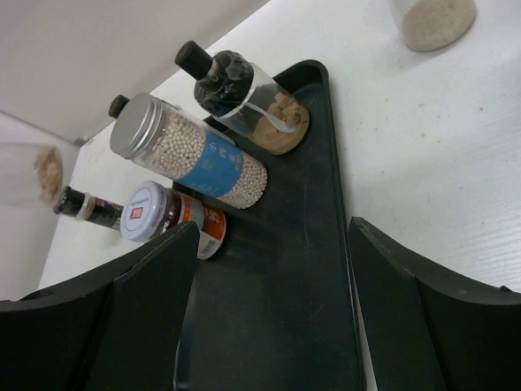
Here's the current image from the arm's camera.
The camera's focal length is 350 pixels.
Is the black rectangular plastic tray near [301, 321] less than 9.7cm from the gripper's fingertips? nope
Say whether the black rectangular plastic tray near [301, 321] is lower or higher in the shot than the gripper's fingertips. lower
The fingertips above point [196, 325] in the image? yep
